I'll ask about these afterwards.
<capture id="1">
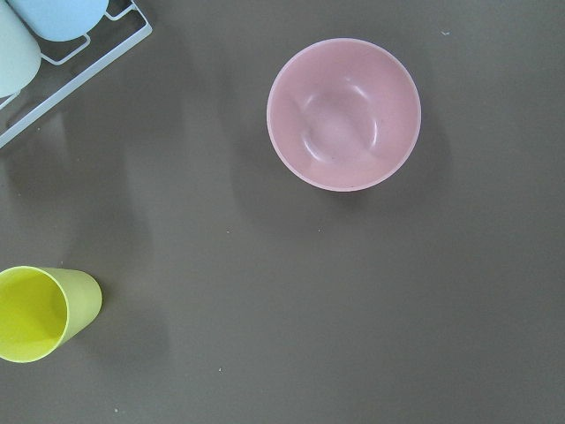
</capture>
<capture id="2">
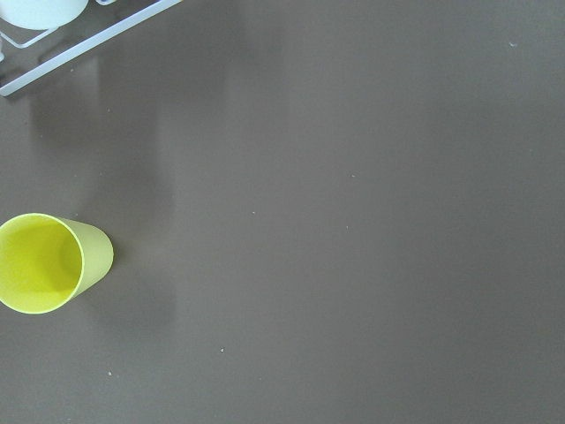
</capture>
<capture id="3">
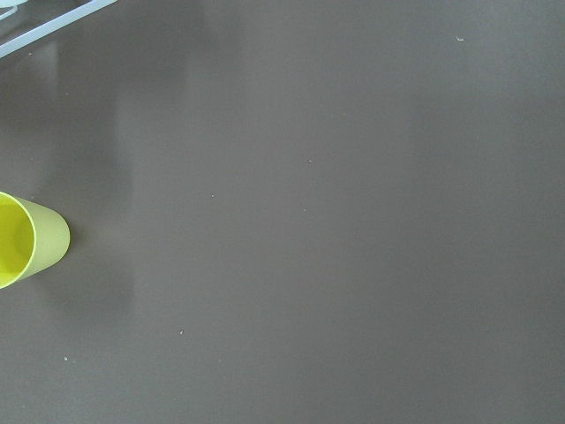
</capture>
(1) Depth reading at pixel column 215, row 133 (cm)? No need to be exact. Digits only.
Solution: 40
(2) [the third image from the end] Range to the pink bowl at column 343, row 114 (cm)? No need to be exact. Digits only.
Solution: 41
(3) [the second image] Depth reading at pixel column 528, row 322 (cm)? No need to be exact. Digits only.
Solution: 39
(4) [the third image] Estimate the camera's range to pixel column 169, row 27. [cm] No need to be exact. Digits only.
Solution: 40
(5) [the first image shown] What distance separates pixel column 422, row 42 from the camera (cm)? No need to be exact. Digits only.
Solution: 42
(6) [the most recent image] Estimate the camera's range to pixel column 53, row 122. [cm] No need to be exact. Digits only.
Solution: 39
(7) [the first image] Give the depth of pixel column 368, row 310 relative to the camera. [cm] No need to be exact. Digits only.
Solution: 40
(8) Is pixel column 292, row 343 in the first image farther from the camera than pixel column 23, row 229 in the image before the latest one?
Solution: yep
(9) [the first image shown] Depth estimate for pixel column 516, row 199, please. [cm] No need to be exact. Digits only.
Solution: 41
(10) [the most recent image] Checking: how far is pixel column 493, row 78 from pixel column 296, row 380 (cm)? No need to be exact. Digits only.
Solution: 36
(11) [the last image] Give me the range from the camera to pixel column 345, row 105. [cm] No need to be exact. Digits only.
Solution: 41
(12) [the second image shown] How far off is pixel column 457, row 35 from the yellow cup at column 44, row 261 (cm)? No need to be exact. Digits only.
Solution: 44
